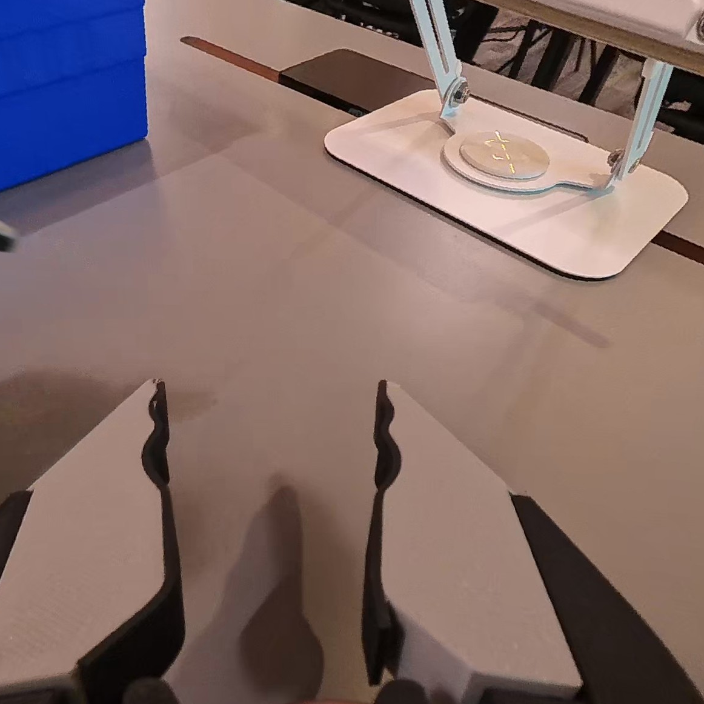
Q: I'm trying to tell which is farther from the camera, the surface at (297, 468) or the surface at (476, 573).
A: The surface at (297, 468)
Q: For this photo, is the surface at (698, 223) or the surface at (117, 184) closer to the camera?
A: The surface at (117, 184)
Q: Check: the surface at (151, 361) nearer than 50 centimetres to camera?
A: Yes
